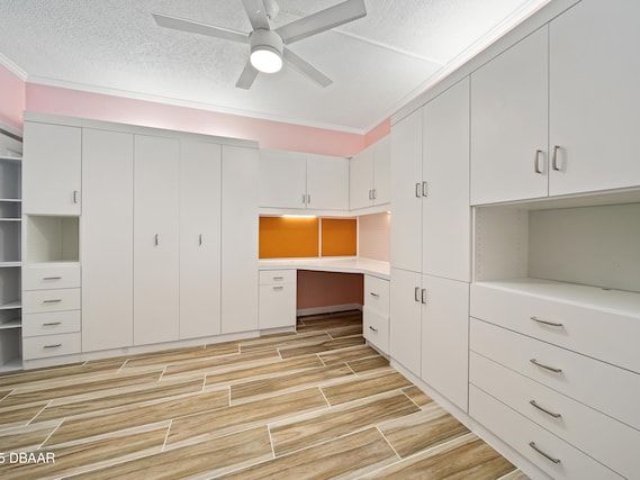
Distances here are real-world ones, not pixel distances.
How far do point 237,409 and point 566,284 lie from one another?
7.26 feet

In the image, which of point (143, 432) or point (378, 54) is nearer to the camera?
point (143, 432)

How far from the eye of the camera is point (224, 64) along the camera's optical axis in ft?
8.11

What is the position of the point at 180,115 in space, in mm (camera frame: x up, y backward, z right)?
(1540, -3183, -1712)

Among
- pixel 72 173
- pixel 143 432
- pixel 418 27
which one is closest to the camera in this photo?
pixel 143 432

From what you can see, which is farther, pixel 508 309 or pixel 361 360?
pixel 361 360

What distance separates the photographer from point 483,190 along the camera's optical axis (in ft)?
4.80

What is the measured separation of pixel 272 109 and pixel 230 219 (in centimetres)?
162

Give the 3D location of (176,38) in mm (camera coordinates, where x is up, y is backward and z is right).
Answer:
(1669, -2140, -1188)

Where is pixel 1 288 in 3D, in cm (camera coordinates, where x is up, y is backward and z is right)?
(-43, -229, -279)

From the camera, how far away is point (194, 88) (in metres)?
2.87

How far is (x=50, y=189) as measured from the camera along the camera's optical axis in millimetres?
2290

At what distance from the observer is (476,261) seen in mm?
1552

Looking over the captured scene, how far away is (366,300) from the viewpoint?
2680 mm

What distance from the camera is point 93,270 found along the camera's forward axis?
241 cm

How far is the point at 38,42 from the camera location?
222cm

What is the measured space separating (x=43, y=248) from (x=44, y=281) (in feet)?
1.29

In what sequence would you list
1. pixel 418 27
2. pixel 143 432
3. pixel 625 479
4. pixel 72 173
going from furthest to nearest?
pixel 72 173 > pixel 418 27 > pixel 143 432 > pixel 625 479

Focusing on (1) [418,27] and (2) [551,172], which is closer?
(2) [551,172]

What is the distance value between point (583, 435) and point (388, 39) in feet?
8.99

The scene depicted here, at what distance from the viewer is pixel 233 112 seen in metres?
3.39

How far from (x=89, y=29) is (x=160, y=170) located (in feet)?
3.71

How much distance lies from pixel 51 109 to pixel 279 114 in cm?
245
